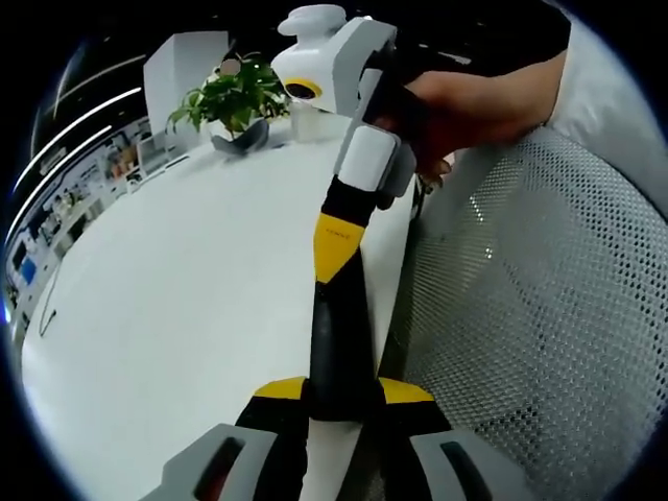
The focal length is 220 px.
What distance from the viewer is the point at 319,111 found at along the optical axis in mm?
489

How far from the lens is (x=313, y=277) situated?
7.51 inches

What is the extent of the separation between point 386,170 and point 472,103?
77 mm

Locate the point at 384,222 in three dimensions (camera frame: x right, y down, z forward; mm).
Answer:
(45, -51, 243)

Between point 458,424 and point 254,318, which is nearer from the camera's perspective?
point 458,424

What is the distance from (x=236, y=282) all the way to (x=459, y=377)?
0.194m

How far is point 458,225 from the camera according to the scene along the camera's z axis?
164mm

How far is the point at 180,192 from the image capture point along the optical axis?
1.243ft

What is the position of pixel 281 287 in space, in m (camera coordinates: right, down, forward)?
(-0.055, 0.017, 0.183)

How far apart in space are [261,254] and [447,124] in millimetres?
200

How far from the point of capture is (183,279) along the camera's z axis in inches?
7.61

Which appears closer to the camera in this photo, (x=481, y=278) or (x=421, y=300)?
(x=481, y=278)

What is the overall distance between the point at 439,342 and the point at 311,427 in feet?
0.322

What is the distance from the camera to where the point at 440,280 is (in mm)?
161

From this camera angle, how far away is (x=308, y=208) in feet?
0.902

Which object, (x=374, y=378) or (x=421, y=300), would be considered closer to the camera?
(x=374, y=378)

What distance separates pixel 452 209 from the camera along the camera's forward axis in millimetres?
178

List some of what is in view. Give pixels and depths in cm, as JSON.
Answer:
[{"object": "slim black bar-shaped remote control", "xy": [338, 339], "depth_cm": 13.4}]
